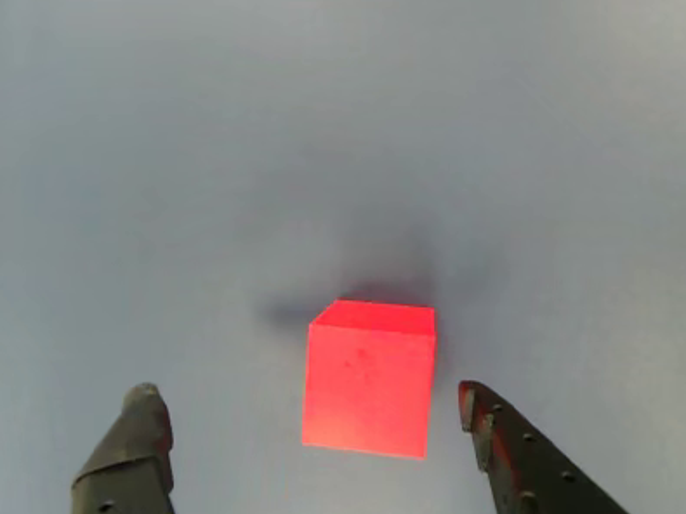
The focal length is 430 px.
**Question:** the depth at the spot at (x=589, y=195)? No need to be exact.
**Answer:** 15 cm

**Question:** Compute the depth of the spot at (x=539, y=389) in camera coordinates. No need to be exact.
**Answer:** 16 cm

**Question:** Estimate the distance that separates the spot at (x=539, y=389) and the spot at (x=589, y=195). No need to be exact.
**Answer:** 8 cm

